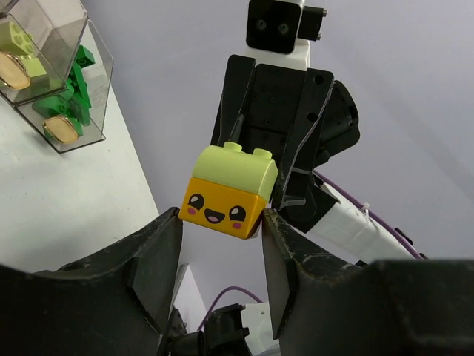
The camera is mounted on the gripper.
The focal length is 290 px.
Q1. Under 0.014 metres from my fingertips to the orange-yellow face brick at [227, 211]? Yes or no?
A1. no

